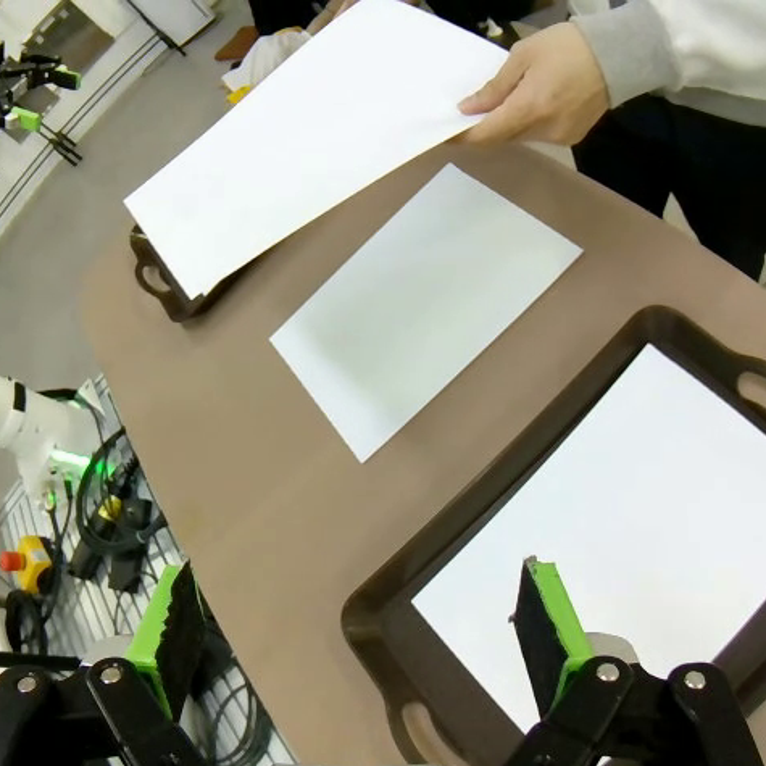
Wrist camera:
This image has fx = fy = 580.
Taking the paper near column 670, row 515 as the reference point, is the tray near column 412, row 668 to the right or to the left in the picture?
Left
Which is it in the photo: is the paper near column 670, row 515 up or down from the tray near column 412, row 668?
Up
